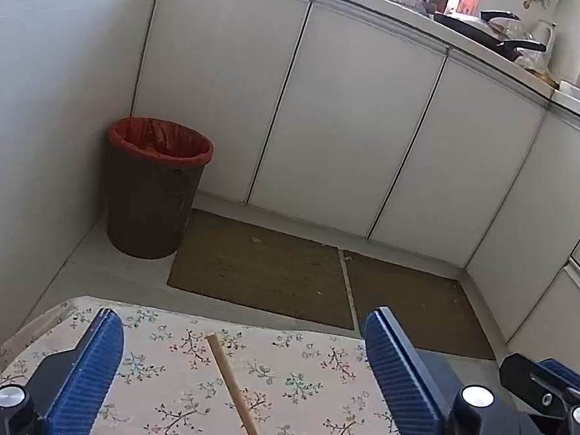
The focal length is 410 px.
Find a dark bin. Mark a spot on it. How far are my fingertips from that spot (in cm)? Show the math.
Where the fingertips would meet: pixel (246, 319), depth: about 13.1 cm
Dark bin: pixel (156, 160), depth: about 86.5 cm
Forward = object depth - fingertip depth = 86.5 - 13.1 = 73.4 cm
Right of the fingertips: about -19.5 cm
Down from the fingertips: about -14.7 cm
Distance = sqrt(forward^2 + right^2 + down^2) = sqrt(73.4^2 + (-19.5)^2 + (-14.7)^2) = 77.4 cm
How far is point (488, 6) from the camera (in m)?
1.304
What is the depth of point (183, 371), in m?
0.458
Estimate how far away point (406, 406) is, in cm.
8.7
